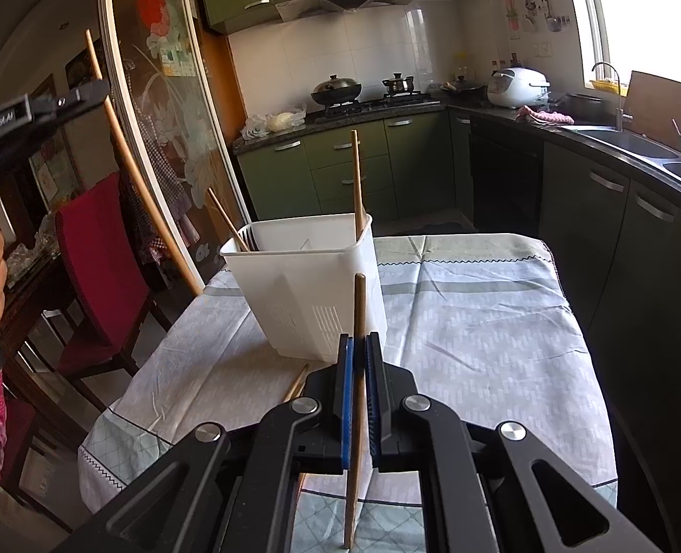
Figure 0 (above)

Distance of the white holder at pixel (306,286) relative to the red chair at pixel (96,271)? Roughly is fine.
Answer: Approx. 1017 mm
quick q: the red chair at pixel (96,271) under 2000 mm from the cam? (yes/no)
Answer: Yes
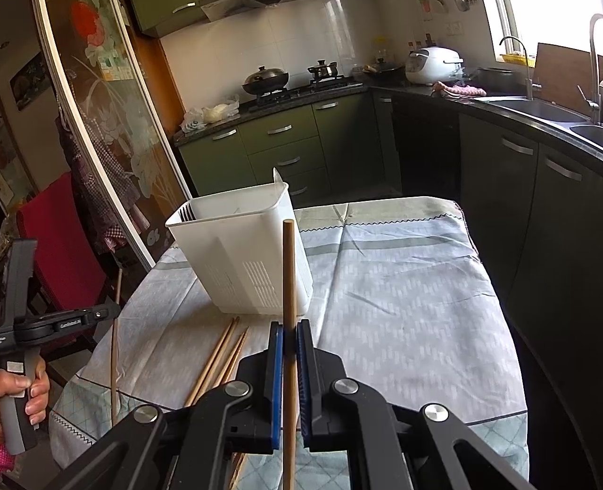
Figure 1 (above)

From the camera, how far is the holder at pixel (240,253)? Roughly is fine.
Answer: Approx. 311 mm
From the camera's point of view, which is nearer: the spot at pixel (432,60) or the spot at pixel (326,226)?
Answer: The spot at pixel (326,226)
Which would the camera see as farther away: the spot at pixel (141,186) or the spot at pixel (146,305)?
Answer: The spot at pixel (141,186)
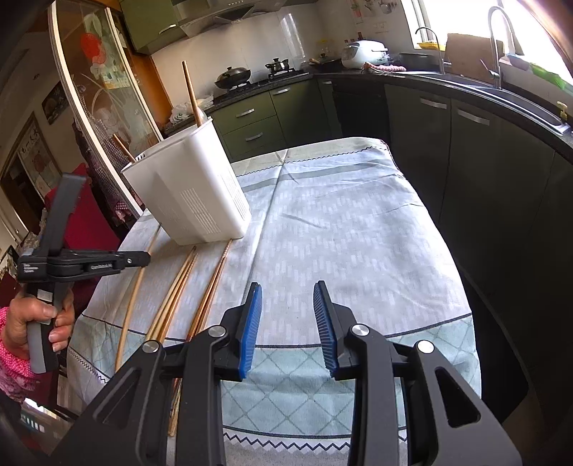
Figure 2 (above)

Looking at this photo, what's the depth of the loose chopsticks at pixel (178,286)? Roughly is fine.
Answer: Approx. 267 mm
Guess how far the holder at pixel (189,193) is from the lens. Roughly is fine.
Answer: Approx. 249 mm
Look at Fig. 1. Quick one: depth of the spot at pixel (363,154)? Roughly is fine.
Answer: Approx. 1867 mm
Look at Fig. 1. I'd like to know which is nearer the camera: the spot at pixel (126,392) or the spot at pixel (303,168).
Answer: The spot at pixel (126,392)
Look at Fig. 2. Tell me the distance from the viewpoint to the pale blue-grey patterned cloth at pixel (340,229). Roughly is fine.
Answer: Approx. 261 mm
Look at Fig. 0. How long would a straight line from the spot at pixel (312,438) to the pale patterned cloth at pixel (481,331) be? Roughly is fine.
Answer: Approx. 312 mm
